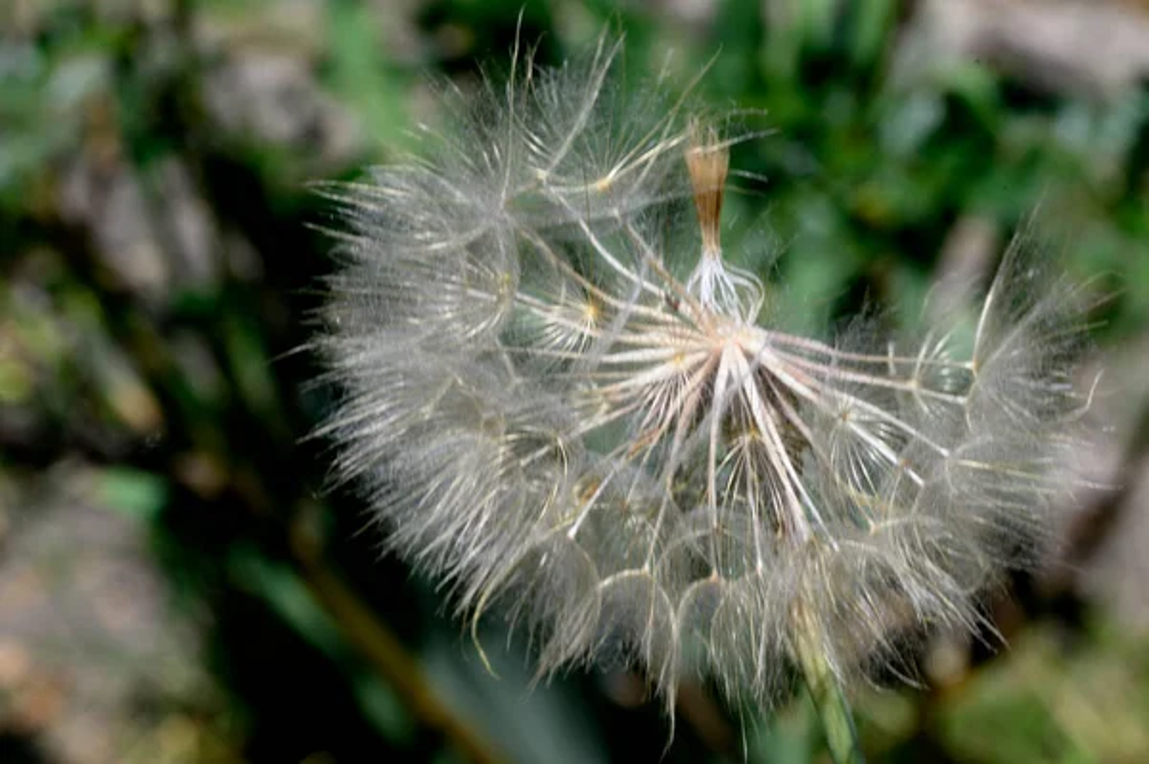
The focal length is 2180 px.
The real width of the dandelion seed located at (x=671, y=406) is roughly 0.07 m.
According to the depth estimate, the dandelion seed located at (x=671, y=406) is 0.21 m from the camera.
